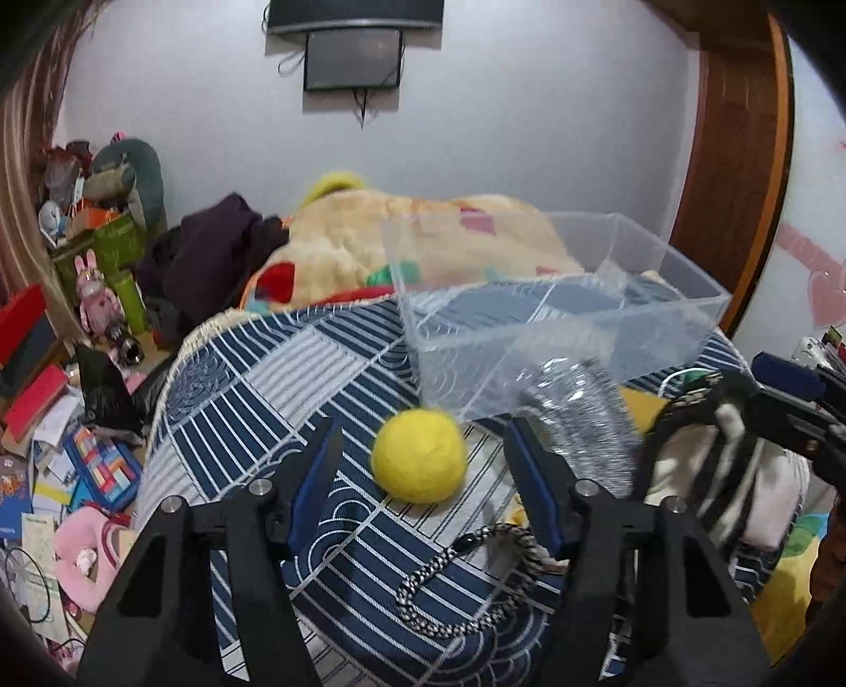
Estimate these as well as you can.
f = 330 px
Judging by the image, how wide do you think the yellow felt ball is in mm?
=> Approx. 45 mm
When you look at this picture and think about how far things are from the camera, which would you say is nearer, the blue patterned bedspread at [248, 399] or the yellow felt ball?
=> The yellow felt ball
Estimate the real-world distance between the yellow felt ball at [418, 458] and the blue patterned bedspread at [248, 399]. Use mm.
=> Approx. 141 mm
